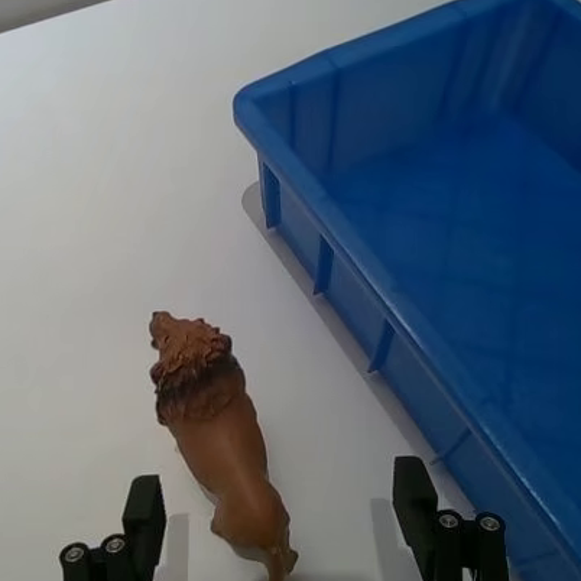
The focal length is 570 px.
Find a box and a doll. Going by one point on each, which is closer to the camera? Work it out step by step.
Box: pixel (489, 275), depth ≈ 27.0 cm
Doll: pixel (217, 448), depth ≈ 18.5 cm
Depths: 18.5 < 27.0
Closer to the camera: doll
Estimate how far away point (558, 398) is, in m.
0.24
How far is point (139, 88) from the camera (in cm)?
34.7
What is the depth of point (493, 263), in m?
0.27
